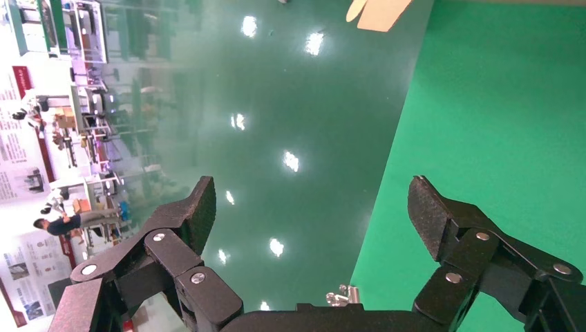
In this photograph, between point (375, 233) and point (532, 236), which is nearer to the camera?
point (532, 236)

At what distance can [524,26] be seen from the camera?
26.3 centimetres

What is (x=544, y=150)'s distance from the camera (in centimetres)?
27.0

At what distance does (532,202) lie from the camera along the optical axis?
285mm

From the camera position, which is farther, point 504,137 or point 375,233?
point 375,233

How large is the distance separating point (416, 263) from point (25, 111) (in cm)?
503.6

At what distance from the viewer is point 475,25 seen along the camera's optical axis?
0.953ft

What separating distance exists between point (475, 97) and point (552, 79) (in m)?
0.06

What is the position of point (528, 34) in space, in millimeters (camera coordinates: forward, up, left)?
(262, 119, -206)

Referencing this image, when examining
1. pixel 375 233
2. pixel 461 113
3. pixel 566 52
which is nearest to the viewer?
pixel 566 52

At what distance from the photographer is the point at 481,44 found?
290 mm

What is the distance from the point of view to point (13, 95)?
12.913ft

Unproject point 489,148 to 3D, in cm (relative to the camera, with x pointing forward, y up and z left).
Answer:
(30.4, 2.2, -19.9)

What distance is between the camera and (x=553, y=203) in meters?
0.27

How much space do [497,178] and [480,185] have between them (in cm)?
1.8

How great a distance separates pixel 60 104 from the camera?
398.2 cm

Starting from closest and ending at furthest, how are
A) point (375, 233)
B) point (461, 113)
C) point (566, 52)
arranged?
point (566, 52), point (461, 113), point (375, 233)

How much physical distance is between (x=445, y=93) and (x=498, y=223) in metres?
0.15

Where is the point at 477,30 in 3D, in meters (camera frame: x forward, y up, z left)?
(0.290, 0.135, -0.179)

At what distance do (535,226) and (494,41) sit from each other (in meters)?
0.18

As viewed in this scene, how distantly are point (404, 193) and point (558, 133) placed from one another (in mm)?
168

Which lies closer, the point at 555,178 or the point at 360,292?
the point at 555,178

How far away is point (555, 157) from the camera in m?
0.27
